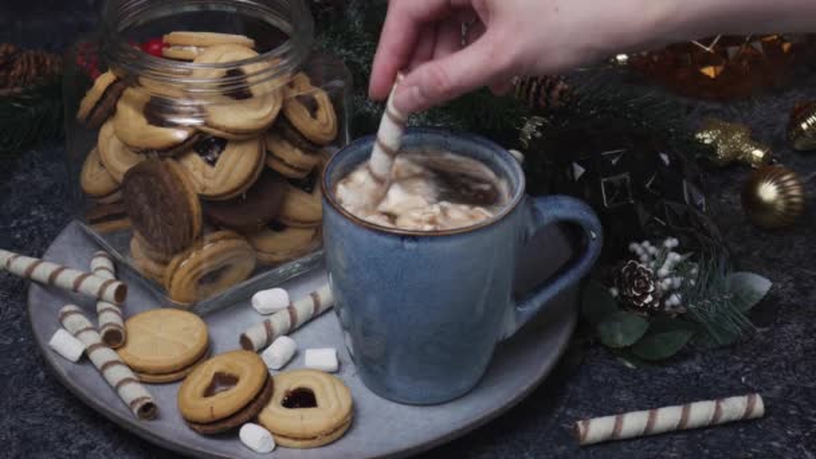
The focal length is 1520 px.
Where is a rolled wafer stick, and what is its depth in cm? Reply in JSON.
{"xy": [669, 419], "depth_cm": 71.8}
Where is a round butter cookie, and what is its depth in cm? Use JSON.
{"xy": [224, 392], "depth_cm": 69.0}
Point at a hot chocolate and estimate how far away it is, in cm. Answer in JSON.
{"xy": [426, 192], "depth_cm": 70.7}
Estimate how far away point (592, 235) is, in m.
0.716
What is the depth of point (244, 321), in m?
0.765
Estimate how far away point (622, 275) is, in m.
0.784
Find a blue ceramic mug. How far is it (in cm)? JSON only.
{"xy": [438, 279], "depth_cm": 66.6}
